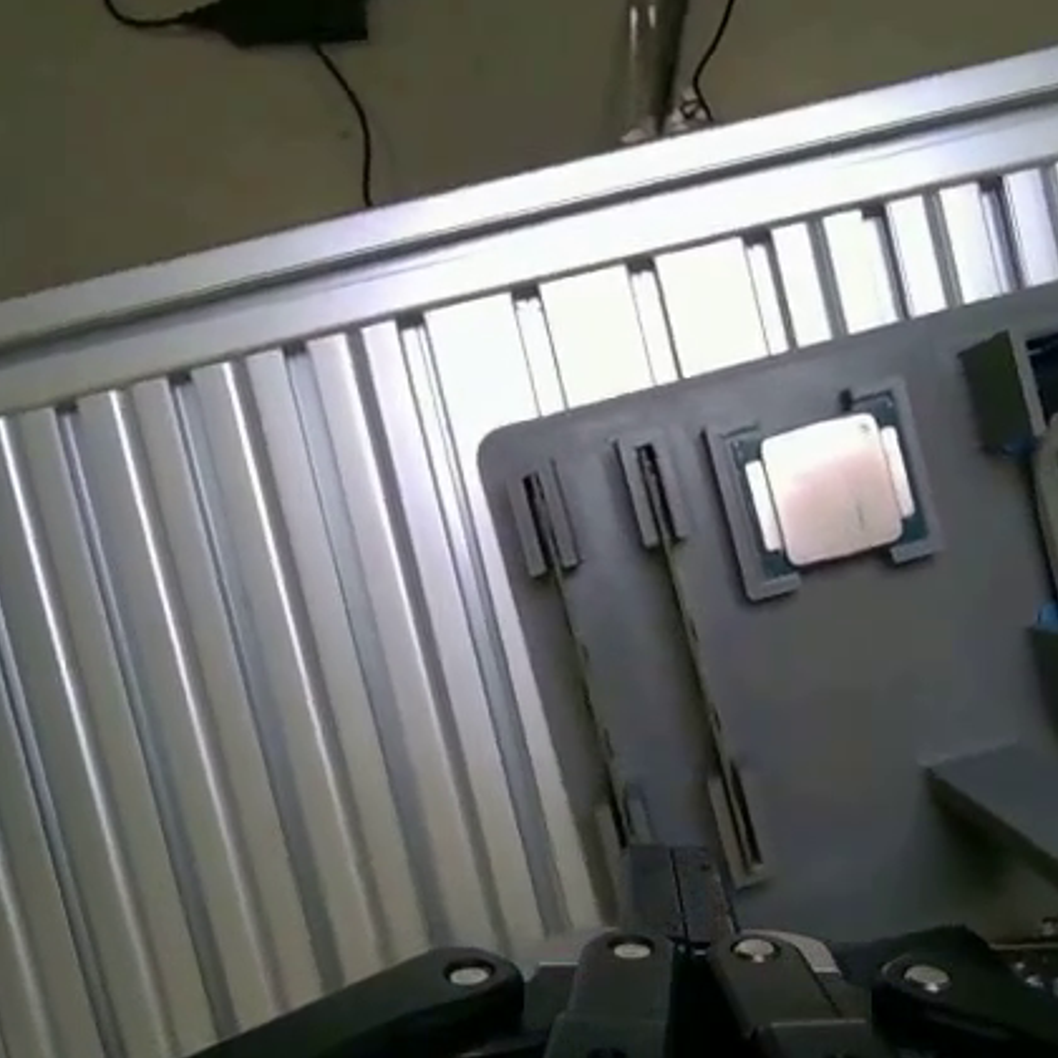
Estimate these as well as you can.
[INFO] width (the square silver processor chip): 4.9 centimeters
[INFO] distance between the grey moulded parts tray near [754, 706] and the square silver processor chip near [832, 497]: 7.2 centimeters
